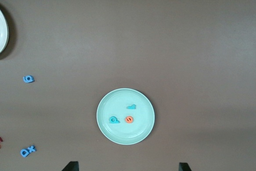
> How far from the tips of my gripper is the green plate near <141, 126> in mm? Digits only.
434
